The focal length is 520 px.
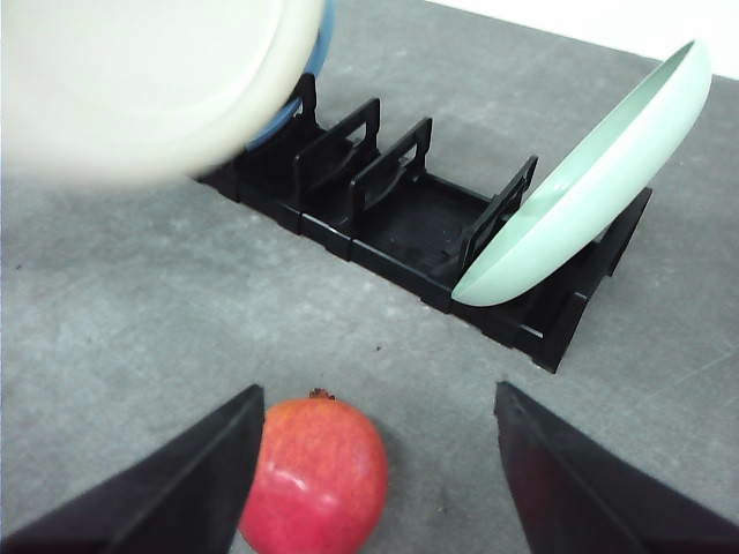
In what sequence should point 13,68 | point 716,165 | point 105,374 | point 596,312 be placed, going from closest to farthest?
point 13,68
point 105,374
point 596,312
point 716,165

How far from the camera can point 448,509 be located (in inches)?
11.59

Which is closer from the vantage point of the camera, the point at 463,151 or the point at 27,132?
the point at 27,132

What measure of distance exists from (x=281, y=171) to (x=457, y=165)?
0.547 ft

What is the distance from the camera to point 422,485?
303mm

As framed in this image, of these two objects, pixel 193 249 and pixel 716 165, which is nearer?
pixel 193 249

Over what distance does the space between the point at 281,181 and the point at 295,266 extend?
0.289 ft

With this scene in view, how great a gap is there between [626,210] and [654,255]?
0.102 m

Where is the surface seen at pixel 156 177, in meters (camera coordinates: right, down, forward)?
(-0.117, -0.052, 0.276)

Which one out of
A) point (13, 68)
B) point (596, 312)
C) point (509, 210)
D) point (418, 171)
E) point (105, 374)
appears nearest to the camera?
point (13, 68)

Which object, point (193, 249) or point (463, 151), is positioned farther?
point (463, 151)

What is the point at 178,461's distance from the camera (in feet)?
0.288

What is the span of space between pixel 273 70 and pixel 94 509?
0.246 m

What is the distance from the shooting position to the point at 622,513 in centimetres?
7.3

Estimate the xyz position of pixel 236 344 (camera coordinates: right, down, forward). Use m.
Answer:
(-0.101, 0.048, 0.366)

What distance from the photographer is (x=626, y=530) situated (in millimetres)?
70

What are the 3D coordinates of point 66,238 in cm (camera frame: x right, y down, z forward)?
(-26.2, -3.1, 43.9)

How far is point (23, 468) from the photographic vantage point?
12.26 inches

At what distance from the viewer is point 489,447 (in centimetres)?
31.7

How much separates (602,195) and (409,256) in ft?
0.638

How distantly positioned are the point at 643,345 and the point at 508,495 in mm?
149

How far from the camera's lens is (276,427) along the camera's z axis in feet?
0.832

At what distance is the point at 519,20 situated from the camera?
0.703m
